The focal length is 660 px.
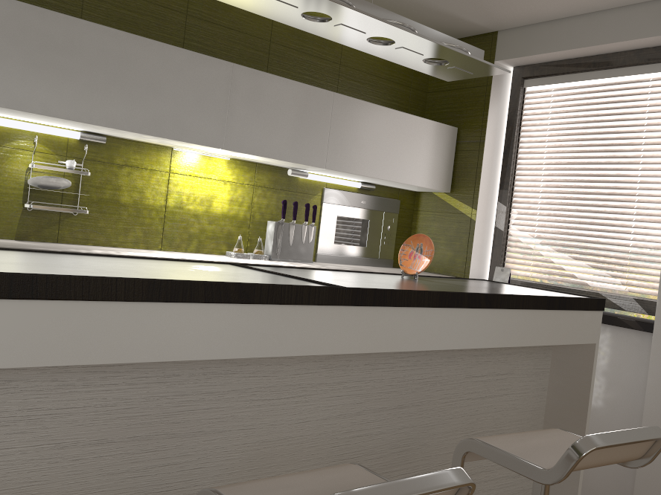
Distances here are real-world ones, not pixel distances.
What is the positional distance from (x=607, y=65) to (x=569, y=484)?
2310 mm

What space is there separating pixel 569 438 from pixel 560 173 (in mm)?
2303

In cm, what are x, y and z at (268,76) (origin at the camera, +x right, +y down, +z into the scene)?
(-32, -88, 340)

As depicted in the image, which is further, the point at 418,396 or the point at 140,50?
the point at 140,50

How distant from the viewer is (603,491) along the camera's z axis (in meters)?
3.41

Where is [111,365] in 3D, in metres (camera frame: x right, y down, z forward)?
(-0.56, 0.30, 1.71)

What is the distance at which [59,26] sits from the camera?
276cm

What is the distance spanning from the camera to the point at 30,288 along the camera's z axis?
4.50 feet

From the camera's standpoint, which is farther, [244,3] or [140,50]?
[140,50]

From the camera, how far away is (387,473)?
2.38 metres

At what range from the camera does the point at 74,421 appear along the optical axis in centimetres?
166

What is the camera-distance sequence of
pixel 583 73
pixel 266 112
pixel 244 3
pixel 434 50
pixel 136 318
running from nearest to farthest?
1. pixel 136 318
2. pixel 244 3
3. pixel 434 50
4. pixel 266 112
5. pixel 583 73

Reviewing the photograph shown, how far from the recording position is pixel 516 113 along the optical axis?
13.8 feet

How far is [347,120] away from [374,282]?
65.5 inches

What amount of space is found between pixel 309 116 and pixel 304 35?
0.64 meters

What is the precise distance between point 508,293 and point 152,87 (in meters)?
1.82

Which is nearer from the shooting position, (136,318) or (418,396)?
(136,318)

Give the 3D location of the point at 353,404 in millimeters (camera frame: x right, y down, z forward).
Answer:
(80, 535, 2247)

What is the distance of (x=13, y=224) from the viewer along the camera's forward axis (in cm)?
303

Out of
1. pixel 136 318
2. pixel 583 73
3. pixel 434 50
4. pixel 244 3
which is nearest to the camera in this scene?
pixel 136 318

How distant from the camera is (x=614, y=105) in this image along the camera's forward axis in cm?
1232

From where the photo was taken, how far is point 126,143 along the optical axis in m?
3.32

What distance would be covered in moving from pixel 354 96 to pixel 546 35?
1208 mm
